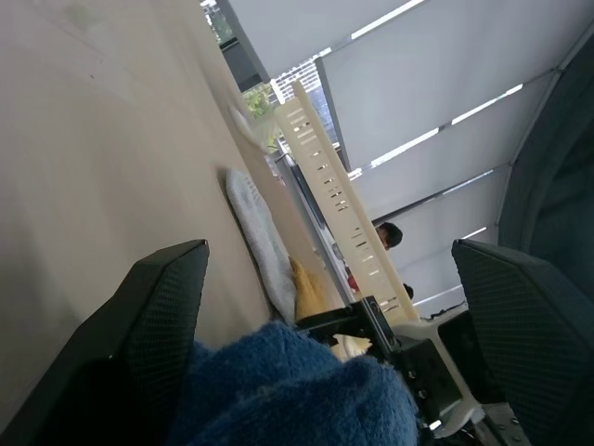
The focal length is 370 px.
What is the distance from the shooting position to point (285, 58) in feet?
4.227

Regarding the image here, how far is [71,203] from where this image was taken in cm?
12.0

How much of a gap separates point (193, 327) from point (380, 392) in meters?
0.046

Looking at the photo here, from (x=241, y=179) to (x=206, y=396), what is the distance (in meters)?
0.271

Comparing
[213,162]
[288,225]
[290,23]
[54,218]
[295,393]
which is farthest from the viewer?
[290,23]

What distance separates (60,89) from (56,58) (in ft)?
0.063

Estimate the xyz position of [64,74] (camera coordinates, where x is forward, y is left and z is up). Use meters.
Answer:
(0.152, 0.098, 0.063)

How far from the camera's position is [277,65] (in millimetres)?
1309

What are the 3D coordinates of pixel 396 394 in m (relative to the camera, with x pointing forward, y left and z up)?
(0.072, -0.020, -0.034)

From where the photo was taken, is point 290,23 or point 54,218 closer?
point 54,218

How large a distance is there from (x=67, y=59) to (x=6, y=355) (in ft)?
0.445

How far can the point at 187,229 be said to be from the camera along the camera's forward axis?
19.3cm

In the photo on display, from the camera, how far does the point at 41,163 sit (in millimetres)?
116

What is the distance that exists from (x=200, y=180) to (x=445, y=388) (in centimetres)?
19.0

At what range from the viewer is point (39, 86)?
13.3 centimetres

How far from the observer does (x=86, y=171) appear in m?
0.136

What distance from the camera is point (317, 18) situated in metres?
1.178

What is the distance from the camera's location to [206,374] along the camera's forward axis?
0.078 m

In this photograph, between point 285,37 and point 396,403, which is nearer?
point 396,403

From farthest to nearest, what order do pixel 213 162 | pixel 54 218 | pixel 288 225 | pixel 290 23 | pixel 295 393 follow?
pixel 290 23, pixel 288 225, pixel 213 162, pixel 54 218, pixel 295 393

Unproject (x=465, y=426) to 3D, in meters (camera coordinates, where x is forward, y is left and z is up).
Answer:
(0.186, -0.087, -0.105)

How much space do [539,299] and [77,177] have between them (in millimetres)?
141
